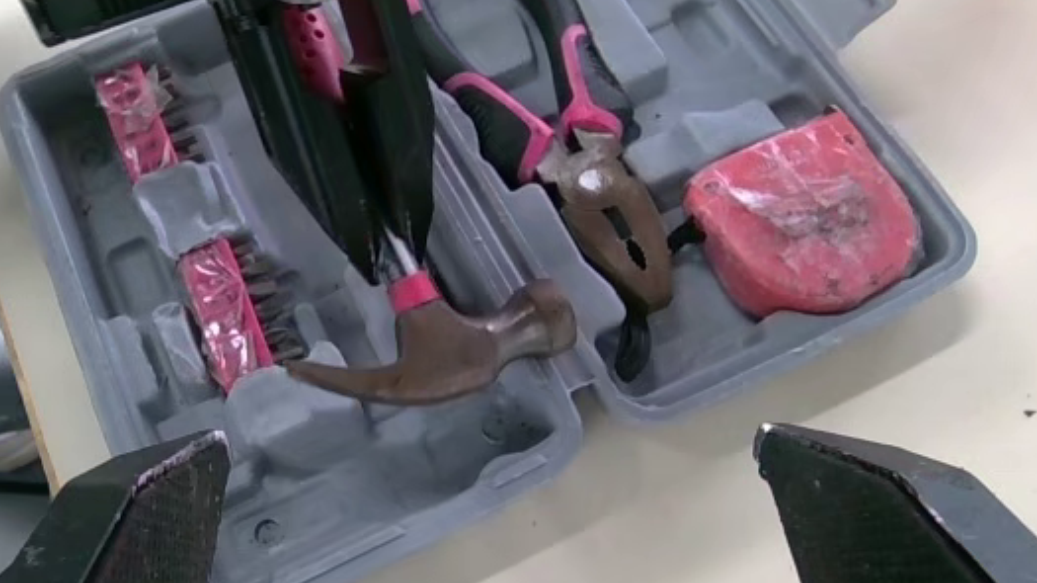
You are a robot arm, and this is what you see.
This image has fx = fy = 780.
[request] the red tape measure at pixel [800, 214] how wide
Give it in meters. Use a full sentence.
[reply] A grasp on the red tape measure at pixel [800, 214] requires a jaw opening of about 0.058 meters.
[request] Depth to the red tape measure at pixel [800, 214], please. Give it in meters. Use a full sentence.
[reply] The camera is separated from the red tape measure at pixel [800, 214] by 0.222 meters.
